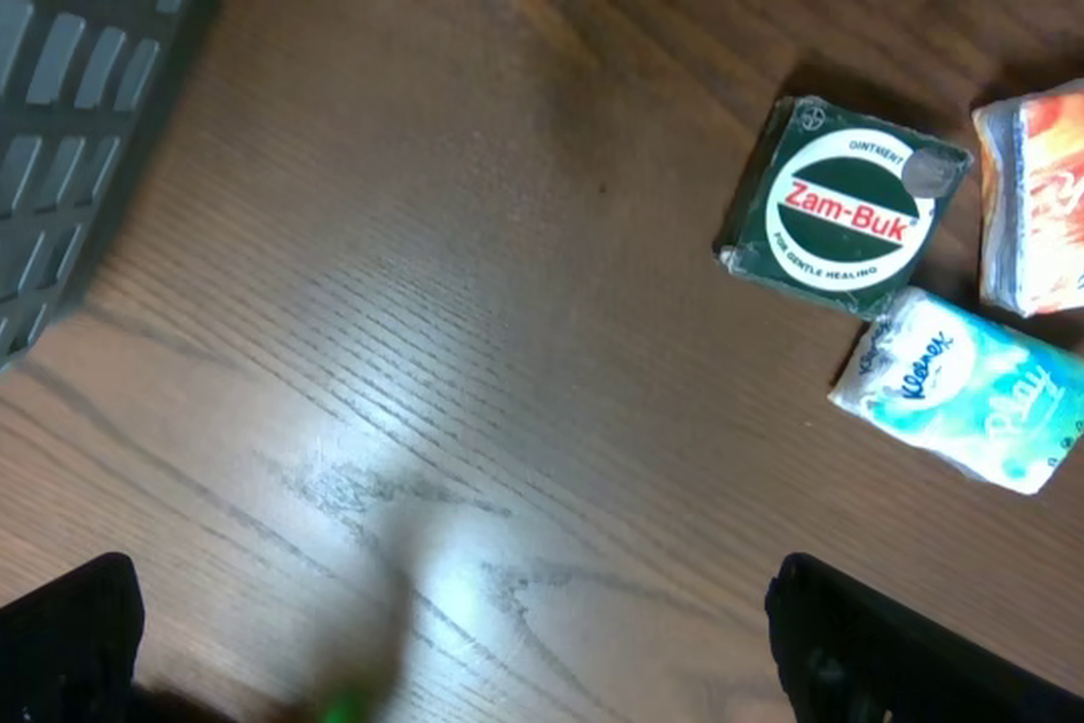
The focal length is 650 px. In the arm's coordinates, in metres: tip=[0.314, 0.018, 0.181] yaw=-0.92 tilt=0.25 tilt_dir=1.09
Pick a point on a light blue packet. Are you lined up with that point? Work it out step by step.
Light blue packet: at (972, 390)
Going straight down, the gripper lands at: (494, 338)
Error right in the image ~ 0.174 m
Error up in the image ~ -0.006 m
Image right, in the arm's axes = (cos(yaw), sin(yaw)) = (cos(-0.92), sin(-0.92)) = (0.606, -0.796)
Image up, in the arm's axes = (-sin(yaw), cos(yaw)) = (0.796, 0.606)
Move = error right * image right + error up * image up = 0.174 * (0.606, -0.796) + (-0.006) * (0.796, 0.606) = (0.101, -0.142) m
Target = tip + move = (0.314, 0.018) + (0.101, -0.142) = (0.415, -0.124) m
Length of the move = sqrt(0.101**2 + (-0.142)**2) = 0.174 m
Lined up (within 0.02 m)? 0.174 >= 0.02, so no
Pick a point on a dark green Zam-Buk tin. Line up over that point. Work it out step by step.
Dark green Zam-Buk tin: at (838, 209)
Going straight down, the gripper lands at: (494, 338)
Error right in the image ~ 0.122 m
Error up in the image ~ 0.056 m
Image right, in the arm's axes = (cos(yaw), sin(yaw)) = (cos(-0.92), sin(-0.92)) = (0.606, -0.796)
Image up, in the arm's axes = (-sin(yaw), cos(yaw)) = (0.796, 0.606)
Move = error right * image right + error up * image up = 0.122 * (0.606, -0.796) + 0.056 * (0.796, 0.606) = (0.119, -0.063) m
Target = tip + move = (0.314, 0.018) + (0.119, -0.063) = (0.433, -0.045) m
Length of the move = sqrt(0.119**2 + (-0.063)**2) = 0.135 m
Lined up to begin with (within 0.02 m)? 0.135 >= 0.02, so no
